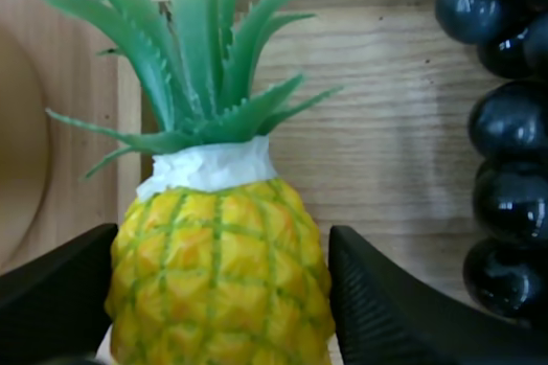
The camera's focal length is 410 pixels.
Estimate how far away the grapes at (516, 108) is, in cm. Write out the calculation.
Physical size: about 1.9 cm
Opposite edges: (513, 155), (519, 82)
Size in the image = sqrt((519 - 513)^2 + (155 - 82)^2) = 73 px
Distance = focal length * physical size / size in the image = 410 * 1.9 / 73 = 10.7 cm
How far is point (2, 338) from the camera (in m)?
0.070
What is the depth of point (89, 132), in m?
0.161
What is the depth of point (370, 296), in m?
0.082
